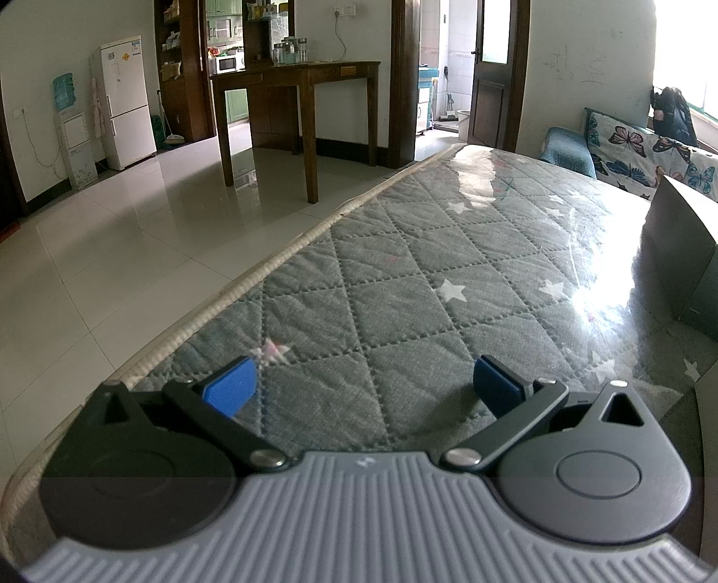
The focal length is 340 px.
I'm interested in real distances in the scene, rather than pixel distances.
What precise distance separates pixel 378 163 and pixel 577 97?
142.9 centimetres

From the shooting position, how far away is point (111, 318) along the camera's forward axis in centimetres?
110.4

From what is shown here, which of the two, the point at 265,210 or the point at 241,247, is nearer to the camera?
the point at 241,247

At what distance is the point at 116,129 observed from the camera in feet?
7.834

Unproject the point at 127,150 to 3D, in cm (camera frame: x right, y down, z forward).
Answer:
(-243.4, -133.0, 259.4)

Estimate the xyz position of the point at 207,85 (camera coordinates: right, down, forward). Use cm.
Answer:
(-178.4, -219.7, 300.6)

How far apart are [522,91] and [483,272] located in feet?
6.161

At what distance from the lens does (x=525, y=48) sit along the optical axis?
1.382 m

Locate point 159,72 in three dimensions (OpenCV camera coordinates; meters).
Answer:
(-2.476, -2.506, 2.875)

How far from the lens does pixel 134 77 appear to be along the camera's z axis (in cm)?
231.7

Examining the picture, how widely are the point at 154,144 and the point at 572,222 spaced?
3829mm

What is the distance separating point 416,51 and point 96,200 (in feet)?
9.230

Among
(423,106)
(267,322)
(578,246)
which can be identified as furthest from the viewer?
(423,106)

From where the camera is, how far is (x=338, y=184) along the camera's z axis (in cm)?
203.2

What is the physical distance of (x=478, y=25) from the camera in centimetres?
199.3

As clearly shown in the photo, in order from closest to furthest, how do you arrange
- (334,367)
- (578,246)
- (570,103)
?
(334,367) → (578,246) → (570,103)

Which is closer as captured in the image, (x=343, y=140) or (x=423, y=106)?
(x=343, y=140)

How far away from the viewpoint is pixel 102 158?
2.655m

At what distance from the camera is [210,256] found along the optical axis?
56.20 inches

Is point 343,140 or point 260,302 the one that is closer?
point 260,302

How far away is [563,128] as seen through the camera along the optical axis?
1452 mm

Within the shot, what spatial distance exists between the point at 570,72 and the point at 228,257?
6.676 ft

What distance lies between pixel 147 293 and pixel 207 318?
1335 millimetres
